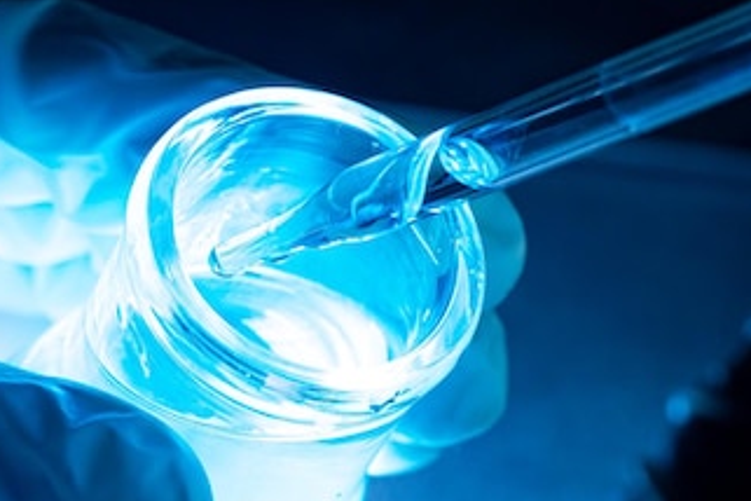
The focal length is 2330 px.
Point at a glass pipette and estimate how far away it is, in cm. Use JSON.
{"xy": [553, 122], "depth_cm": 26.5}
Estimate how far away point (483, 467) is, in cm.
37.0
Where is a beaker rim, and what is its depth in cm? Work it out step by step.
Pixel: (244, 352)
Edges: (164, 136), (403, 408)
Apparent size = √((403 − 164)² + (408 − 136)²) = 362 px
Actual size ≈ 3.9 cm
Distance = focal length × actual size / apparent size = 2330 × 3.9 / 362 = 25.1 cm
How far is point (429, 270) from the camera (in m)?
0.271
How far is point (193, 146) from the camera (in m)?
0.267
